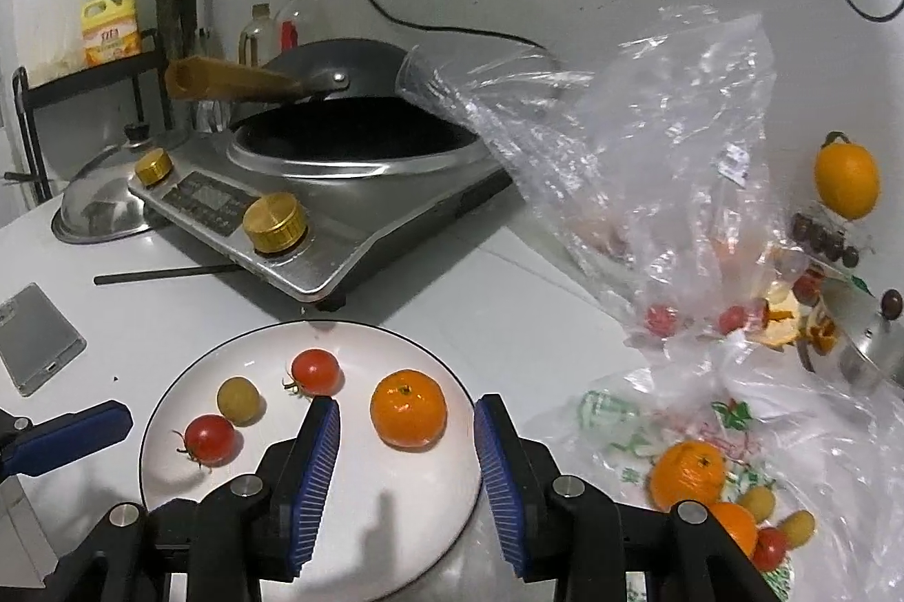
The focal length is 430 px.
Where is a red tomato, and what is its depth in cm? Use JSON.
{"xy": [316, 370], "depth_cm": 23.8}
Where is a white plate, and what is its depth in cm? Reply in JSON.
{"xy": [425, 505], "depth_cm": 19.0}
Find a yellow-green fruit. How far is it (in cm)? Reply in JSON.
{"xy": [238, 401], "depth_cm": 21.8}
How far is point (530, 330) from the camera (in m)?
0.31
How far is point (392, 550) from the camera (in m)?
0.17
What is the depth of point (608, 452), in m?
0.21
